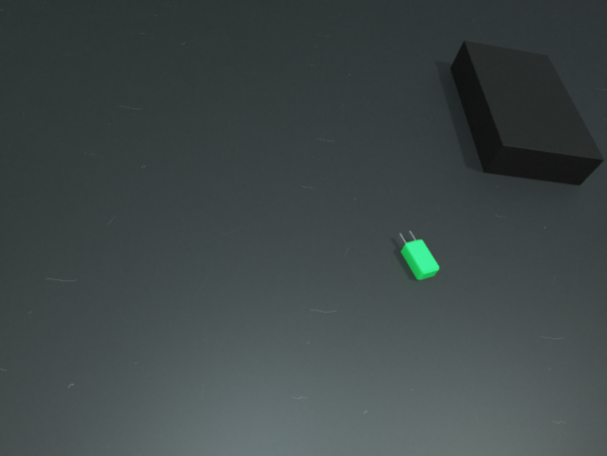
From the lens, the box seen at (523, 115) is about 62 centimeters away.
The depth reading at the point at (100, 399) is 37 centimeters.
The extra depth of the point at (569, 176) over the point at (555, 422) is 19 centimeters.
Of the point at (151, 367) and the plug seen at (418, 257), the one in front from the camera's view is the point at (151, 367).
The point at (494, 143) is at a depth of 60 centimeters.
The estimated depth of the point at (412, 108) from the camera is 67 centimeters.
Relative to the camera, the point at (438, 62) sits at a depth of 76 centimeters.
